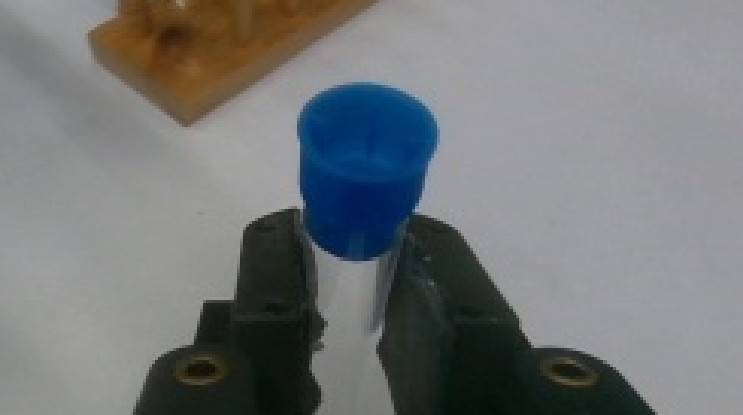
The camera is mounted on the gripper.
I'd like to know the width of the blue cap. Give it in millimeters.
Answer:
Probably around 12 mm.
